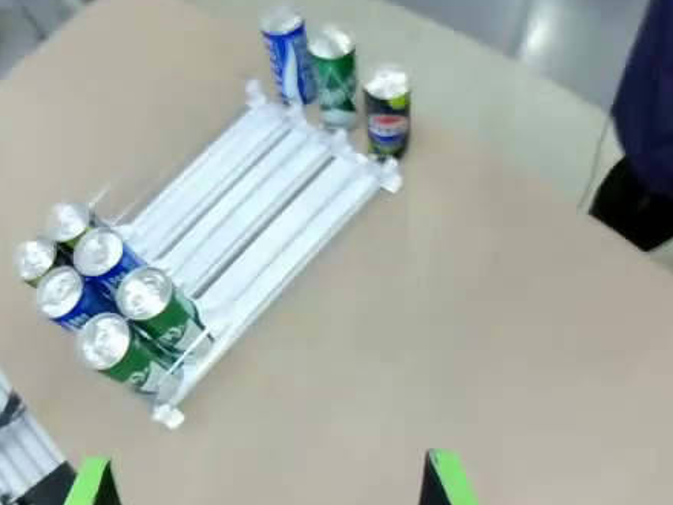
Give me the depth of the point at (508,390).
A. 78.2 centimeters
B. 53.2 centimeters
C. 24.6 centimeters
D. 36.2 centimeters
B
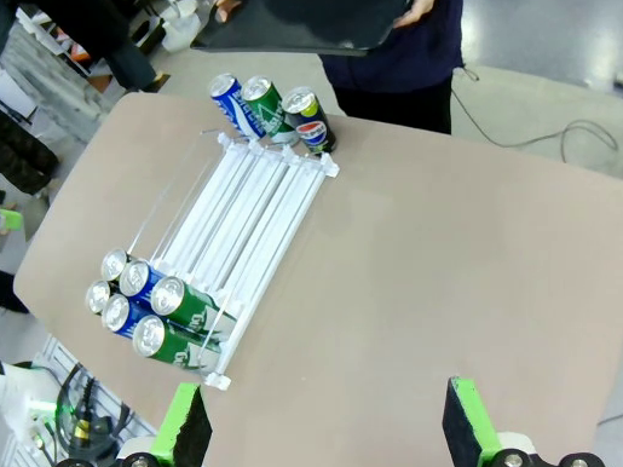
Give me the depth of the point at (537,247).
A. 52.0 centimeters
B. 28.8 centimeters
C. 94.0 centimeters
A
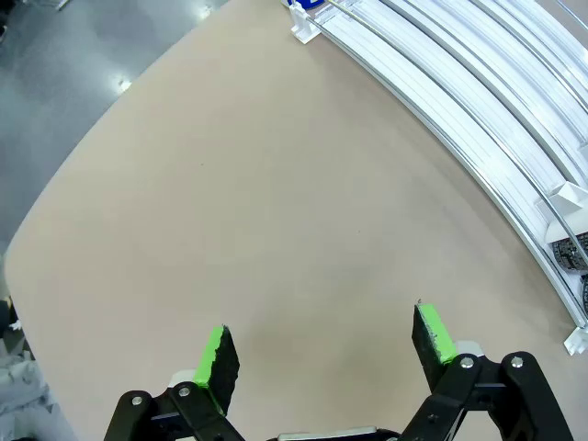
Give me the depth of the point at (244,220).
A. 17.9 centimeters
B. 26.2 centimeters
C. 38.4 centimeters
B
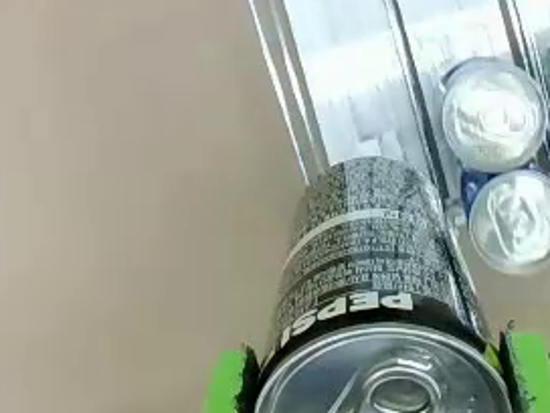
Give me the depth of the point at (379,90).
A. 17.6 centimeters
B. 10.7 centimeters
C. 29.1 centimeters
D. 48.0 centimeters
D
